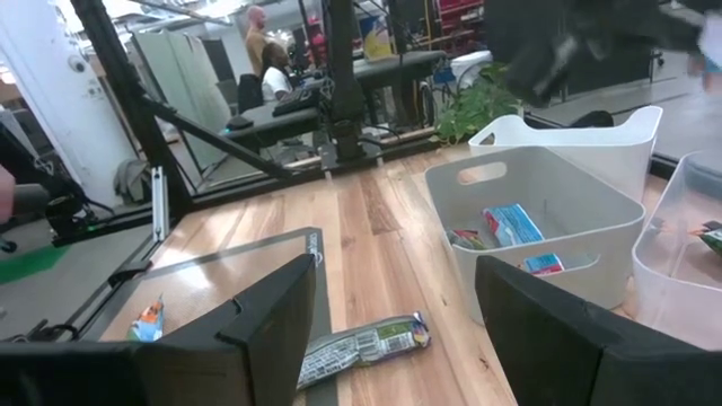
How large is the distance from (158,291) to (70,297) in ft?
0.536

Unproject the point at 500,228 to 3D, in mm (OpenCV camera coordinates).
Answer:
(146, 25, 389)

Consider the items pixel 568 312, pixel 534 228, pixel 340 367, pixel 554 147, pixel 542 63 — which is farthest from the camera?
pixel 554 147

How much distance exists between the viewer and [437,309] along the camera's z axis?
1.094 ft

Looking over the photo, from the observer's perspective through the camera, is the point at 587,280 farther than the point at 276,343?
Yes

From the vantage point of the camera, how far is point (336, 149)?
2.432 ft

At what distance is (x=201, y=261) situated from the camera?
0.542m

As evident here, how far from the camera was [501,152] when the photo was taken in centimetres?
43.1

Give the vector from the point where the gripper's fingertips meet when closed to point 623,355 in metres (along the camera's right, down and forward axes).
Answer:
(0.029, 0.005, -0.054)

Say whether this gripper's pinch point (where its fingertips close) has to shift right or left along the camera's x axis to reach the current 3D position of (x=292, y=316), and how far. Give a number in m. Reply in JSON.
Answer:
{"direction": "left", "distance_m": 0.026}

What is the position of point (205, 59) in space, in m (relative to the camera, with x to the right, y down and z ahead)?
(-1.472, -1.366, 3.426)

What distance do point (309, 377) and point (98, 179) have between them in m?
4.003

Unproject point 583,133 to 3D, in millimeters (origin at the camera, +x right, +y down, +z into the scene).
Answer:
(304, -98, 501)

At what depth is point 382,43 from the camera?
5.051 feet

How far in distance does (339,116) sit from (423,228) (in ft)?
1.042

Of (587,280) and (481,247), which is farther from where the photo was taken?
(481,247)

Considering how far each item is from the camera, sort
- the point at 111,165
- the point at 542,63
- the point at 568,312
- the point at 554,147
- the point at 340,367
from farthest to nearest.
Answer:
1. the point at 111,165
2. the point at 554,147
3. the point at 340,367
4. the point at 542,63
5. the point at 568,312

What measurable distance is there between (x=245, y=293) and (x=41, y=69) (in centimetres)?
415.0

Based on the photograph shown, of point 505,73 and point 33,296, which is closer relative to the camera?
point 505,73

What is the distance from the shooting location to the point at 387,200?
0.586 metres

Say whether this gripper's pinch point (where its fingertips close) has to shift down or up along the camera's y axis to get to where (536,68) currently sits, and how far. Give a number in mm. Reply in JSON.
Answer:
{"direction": "up", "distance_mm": 115}

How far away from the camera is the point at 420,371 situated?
276mm

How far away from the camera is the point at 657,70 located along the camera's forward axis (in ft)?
11.000

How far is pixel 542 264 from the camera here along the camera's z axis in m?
0.275

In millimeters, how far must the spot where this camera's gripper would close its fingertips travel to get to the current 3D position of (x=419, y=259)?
310

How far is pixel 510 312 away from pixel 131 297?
0.544 m

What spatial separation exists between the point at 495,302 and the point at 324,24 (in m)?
0.618
